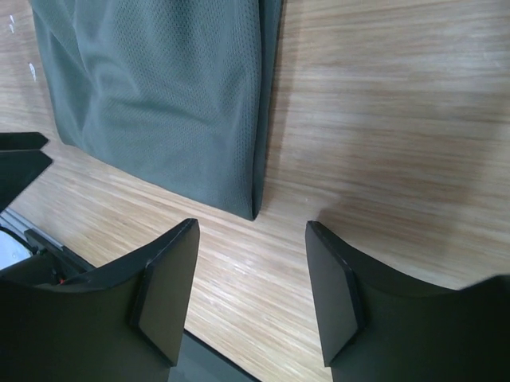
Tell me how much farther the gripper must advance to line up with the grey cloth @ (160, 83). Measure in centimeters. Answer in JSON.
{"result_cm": 5.8}
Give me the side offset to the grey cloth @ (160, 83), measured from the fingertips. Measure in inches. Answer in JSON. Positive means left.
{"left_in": 1.8}
